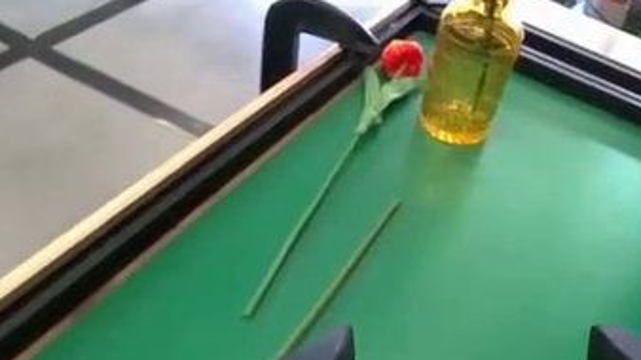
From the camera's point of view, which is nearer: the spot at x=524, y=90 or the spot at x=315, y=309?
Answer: The nearer one is the spot at x=315, y=309.
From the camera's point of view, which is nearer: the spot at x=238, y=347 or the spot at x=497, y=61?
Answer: The nearer one is the spot at x=238, y=347.
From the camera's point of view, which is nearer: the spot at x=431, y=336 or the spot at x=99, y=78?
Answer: The nearer one is the spot at x=431, y=336.
